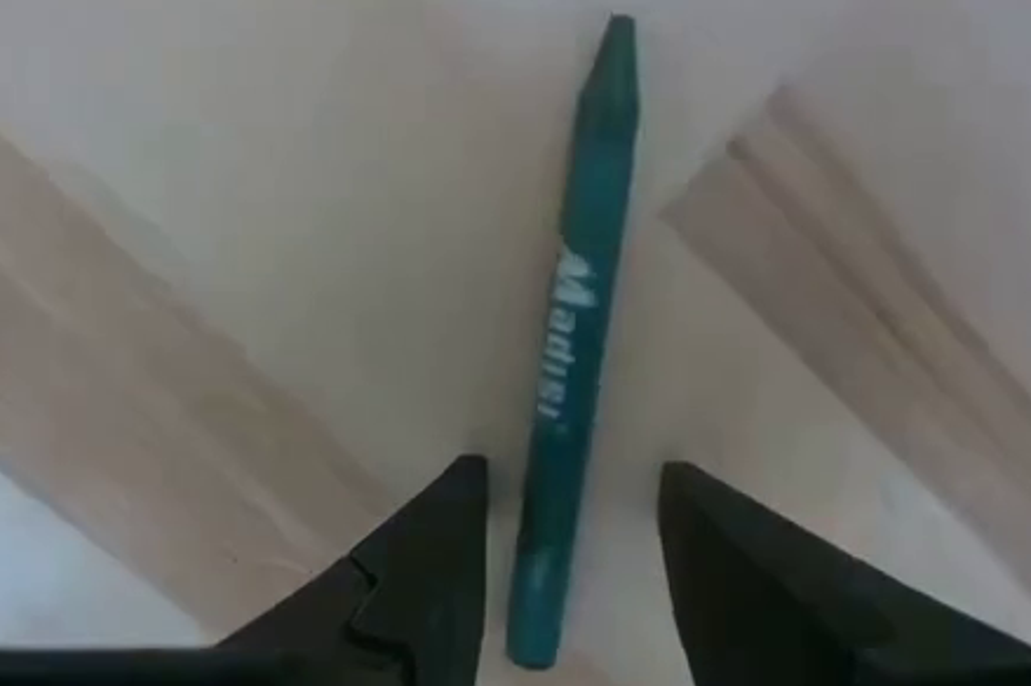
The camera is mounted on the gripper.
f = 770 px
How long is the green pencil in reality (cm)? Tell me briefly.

around 8.7 centimeters

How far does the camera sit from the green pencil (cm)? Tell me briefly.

About 9.8 centimeters from the camera.

